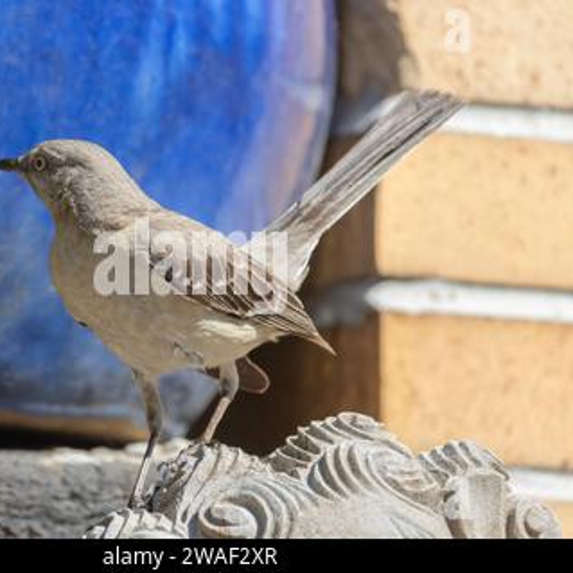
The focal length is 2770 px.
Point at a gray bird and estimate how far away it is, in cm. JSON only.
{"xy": [209, 308], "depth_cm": 128.2}
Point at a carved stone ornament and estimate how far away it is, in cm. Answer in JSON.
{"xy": [333, 493], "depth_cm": 111.9}
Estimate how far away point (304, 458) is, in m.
1.154
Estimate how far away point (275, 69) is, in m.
1.508
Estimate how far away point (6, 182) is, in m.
1.433
